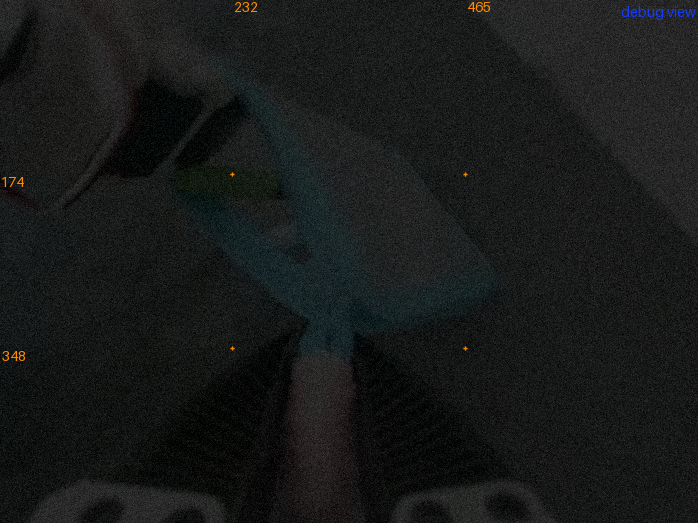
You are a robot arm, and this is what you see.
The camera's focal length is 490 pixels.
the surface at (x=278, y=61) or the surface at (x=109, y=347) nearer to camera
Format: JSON {"result": "surface at (x=109, y=347)"}
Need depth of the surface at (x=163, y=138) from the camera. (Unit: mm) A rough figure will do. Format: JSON {"result_mm": 212}
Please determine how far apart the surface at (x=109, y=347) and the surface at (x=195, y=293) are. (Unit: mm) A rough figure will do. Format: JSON {"result_mm": 56}
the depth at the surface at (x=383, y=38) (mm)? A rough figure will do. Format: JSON {"result_mm": 434}
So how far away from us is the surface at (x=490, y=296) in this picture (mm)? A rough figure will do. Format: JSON {"result_mm": 359}
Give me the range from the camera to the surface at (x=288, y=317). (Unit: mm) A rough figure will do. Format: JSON {"result_mm": 317}
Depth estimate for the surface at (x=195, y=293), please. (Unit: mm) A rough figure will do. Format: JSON {"result_mm": 309}
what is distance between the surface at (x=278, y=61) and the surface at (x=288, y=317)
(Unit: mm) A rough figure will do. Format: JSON {"result_mm": 212}
